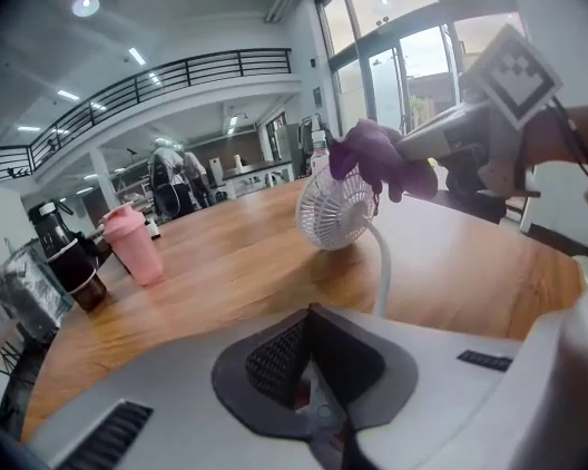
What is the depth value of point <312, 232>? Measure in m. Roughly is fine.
0.24
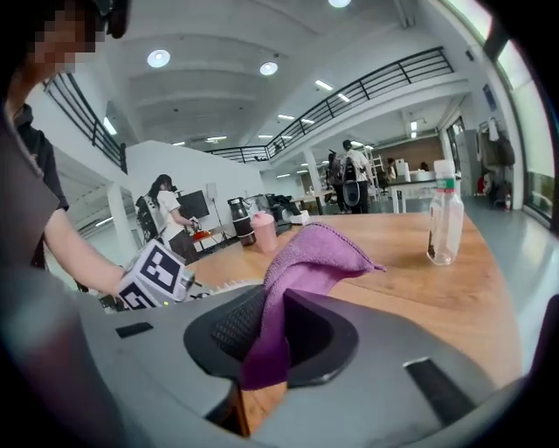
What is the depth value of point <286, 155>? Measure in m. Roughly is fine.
5.06
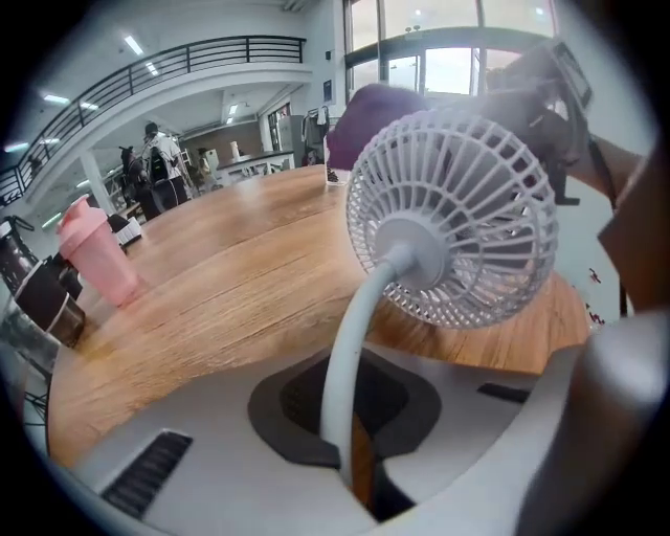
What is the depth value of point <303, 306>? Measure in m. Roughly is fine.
0.14
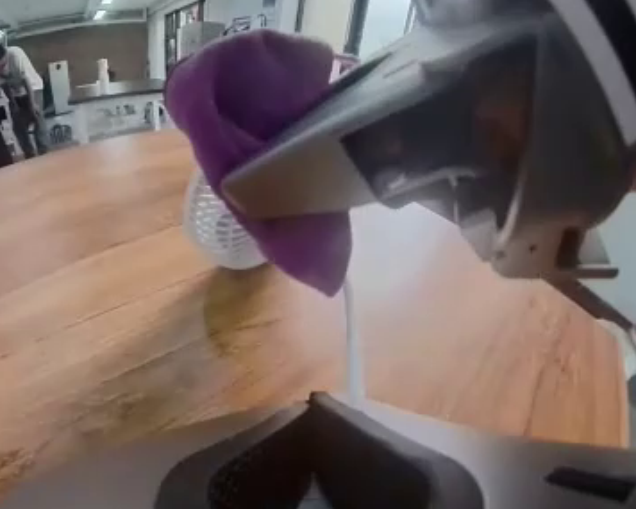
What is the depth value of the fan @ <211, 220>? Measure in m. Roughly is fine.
0.20
